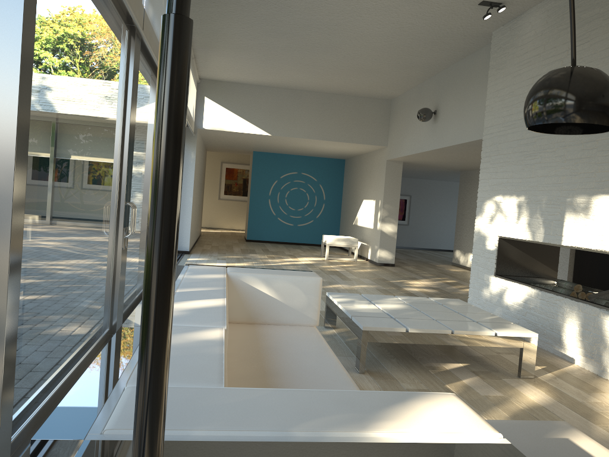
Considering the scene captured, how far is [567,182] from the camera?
4.26m

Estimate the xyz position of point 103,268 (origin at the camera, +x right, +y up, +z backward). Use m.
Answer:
(-1.19, -0.28, -3.13)

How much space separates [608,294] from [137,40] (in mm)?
3904

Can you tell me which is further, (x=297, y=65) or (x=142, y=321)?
(x=297, y=65)

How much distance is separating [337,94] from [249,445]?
29.6ft

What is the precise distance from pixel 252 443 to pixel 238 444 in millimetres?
25

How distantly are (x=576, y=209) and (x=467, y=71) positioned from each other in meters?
3.07

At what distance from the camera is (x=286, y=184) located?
1287 cm

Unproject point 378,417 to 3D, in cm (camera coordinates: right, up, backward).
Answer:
(15, -39, -105)

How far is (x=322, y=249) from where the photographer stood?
34.8 feet

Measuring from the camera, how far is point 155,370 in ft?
1.39

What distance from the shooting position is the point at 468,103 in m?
6.50

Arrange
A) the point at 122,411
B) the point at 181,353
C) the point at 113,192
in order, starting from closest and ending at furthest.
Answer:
the point at 122,411, the point at 181,353, the point at 113,192

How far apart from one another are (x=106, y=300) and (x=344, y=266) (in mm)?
6290

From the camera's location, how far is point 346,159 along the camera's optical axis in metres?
12.9

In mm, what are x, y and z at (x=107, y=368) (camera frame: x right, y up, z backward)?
(-461, -344, -1237)

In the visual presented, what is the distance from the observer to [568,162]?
425 centimetres

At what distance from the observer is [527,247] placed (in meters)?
5.31

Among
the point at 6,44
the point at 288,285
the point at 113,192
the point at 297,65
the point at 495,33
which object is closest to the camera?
the point at 6,44

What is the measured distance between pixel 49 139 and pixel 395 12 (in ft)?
13.9

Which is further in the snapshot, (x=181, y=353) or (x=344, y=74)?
(x=344, y=74)

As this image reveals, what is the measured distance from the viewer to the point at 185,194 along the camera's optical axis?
9.17 m

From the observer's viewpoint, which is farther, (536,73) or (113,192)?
(536,73)
